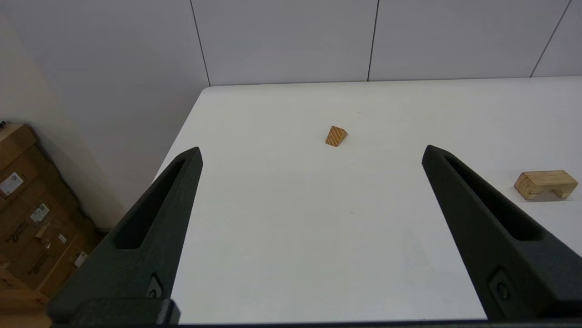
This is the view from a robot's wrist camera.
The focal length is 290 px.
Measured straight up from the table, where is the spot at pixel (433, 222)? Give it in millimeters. 0 mm.
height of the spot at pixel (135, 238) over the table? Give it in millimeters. 257 mm.
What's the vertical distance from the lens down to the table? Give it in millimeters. 324 mm.
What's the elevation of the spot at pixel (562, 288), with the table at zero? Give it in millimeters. 263 mm.
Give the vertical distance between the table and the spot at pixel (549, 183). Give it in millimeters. 36 mm.
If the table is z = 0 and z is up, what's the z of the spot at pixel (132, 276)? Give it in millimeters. 263 mm.
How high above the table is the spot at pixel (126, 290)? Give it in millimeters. 264 mm.
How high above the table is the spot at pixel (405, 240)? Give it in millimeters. 0 mm.
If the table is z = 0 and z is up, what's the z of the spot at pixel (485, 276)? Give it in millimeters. 245 mm.
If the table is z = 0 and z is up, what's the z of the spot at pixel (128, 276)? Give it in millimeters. 263 mm.
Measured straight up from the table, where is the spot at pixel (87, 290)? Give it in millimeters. 265 mm.
